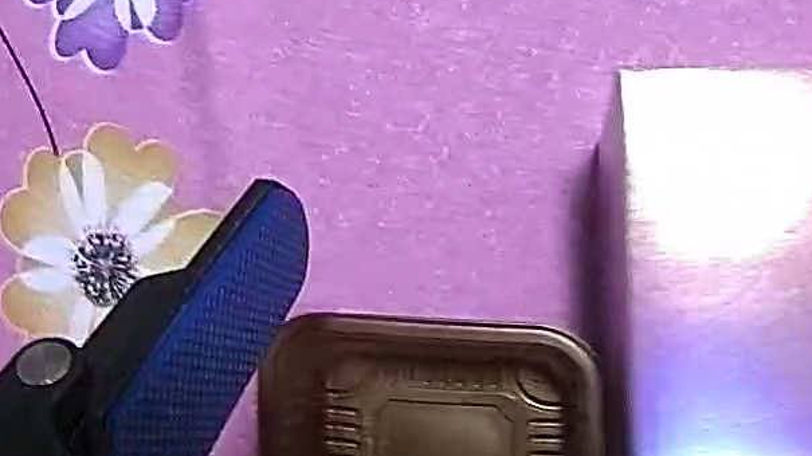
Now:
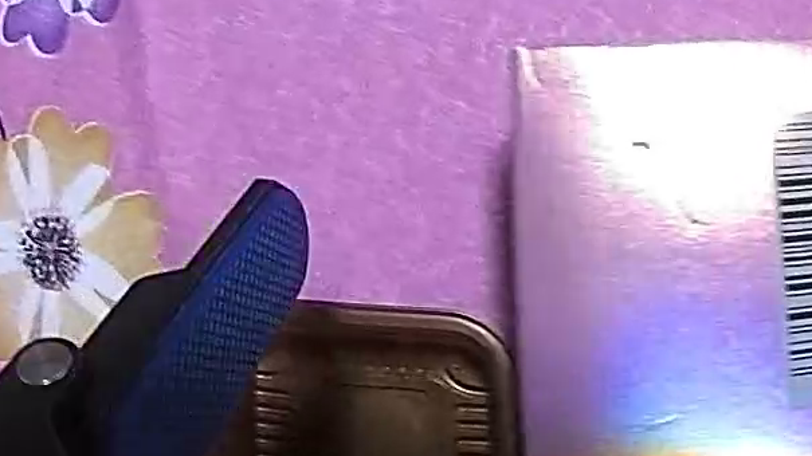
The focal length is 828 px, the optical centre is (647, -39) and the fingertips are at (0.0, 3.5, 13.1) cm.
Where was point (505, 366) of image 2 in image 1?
[587, 378]
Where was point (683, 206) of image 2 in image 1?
[775, 218]
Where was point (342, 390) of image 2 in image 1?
[413, 406]
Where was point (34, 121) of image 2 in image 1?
[89, 137]
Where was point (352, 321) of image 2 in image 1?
[421, 335]
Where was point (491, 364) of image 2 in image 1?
[567, 378]
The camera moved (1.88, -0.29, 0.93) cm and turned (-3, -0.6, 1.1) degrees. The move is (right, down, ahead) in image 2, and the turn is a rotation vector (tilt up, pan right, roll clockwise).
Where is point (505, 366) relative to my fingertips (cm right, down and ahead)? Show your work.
Match in image 1: (587, 378)
Lens distortion: too large to triangulate
Depth by eye ≈ 14.4 cm
Right of the camera ≈ -2.7 cm
Down from the camera ≈ 7.8 cm
From the fingertips = (right, down, depth) - fingertips = (-2.7, 7.8, 14.4) - (0.0, 3.5, 13.1) = (-2.7, 4.3, 1.3) cm
Between the fingers? no
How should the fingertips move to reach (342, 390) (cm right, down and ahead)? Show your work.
Match in image 1: (413, 406)
Lens distortion: too large to triangulate
Depth by eye ≈ 15.0 cm
Right of the camera ≈ -6.5 cm
Down from the camera ≈ 9.1 cm
From the fingertips = (right, down, depth) - fingertips = (-6.5, 9.1, 15.0) - (0.0, 3.5, 13.1) = (-6.5, 5.6, 1.9) cm
Between the fingers? no
